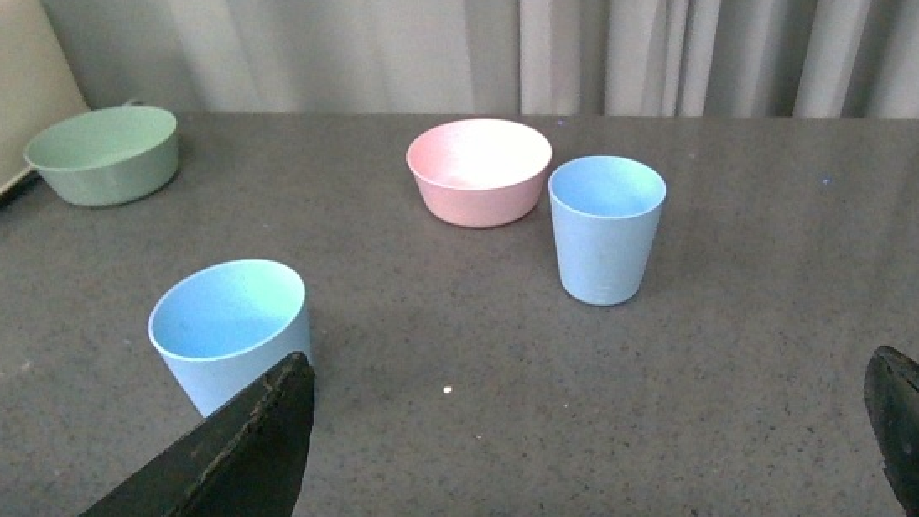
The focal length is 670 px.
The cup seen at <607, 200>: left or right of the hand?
right

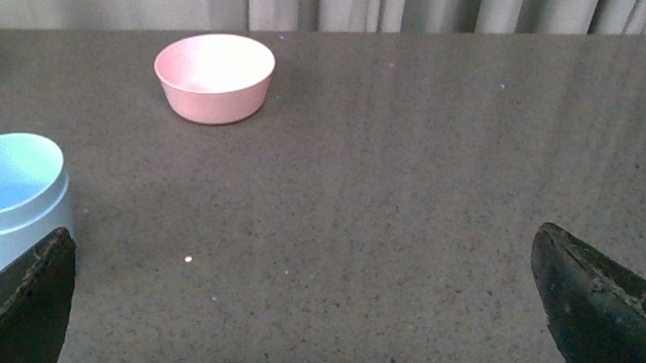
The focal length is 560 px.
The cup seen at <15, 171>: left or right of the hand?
left

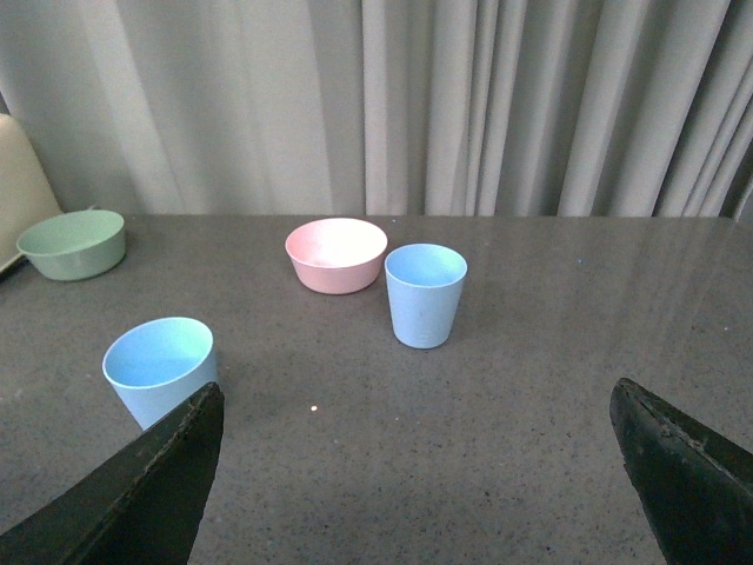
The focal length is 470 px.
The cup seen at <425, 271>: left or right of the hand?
right

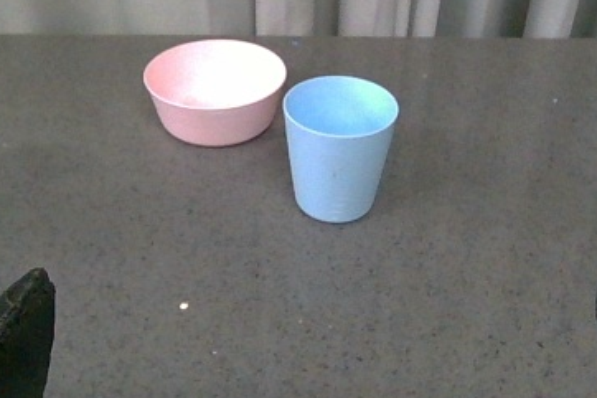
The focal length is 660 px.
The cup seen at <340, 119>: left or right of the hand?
right

